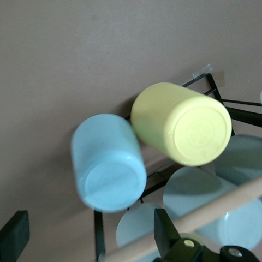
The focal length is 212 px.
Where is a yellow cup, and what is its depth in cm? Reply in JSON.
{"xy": [180, 123], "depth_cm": 16.2}
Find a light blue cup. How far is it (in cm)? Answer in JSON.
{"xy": [107, 163], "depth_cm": 16.8}
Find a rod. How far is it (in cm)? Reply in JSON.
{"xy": [235, 199], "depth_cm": 16.8}
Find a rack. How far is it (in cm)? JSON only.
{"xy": [99, 236], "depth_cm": 21.2}
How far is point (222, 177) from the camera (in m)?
0.252
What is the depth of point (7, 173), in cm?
32.8
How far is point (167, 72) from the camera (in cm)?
31.3
